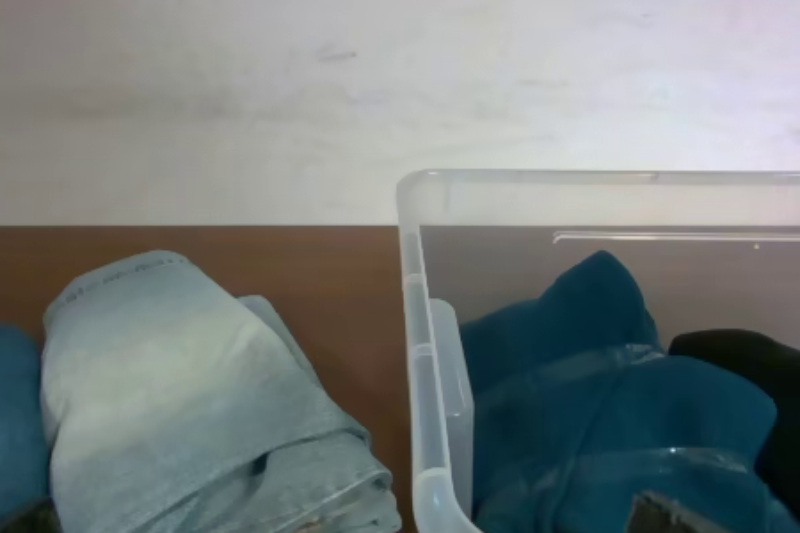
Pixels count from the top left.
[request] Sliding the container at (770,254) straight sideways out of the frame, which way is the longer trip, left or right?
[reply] left
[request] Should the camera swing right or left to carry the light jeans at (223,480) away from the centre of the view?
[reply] right
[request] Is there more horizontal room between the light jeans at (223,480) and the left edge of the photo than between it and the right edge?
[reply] no
